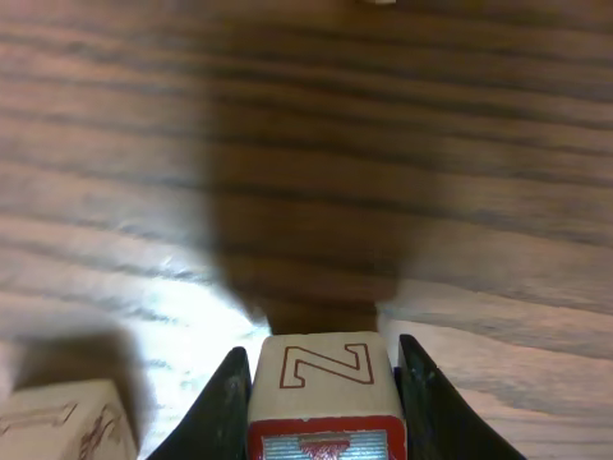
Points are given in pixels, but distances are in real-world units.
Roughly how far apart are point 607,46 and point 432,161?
1.85 inches

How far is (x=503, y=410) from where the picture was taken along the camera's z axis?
121 mm

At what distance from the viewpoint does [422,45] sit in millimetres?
93

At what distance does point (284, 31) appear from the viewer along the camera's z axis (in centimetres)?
9.1

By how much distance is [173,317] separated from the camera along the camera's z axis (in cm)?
10.9

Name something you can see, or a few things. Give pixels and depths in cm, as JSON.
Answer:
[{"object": "pale block", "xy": [60, 428], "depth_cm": 9.7}]

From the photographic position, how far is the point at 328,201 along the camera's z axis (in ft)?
0.34

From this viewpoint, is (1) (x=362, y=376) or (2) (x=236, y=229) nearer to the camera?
(1) (x=362, y=376)

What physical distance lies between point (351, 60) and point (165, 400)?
0.10 m

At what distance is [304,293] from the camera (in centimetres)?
10.9

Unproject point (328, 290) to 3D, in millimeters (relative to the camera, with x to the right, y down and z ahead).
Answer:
(6, 16, 109)

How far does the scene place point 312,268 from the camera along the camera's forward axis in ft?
0.35

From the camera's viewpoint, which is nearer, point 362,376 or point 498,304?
point 362,376

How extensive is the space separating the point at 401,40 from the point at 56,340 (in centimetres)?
11.5

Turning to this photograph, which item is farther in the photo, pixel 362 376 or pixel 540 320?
pixel 540 320

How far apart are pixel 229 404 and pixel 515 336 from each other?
8.3 cm

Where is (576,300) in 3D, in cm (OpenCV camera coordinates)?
(7.4, 1.9, 11.2)

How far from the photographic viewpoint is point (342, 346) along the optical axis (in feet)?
0.30
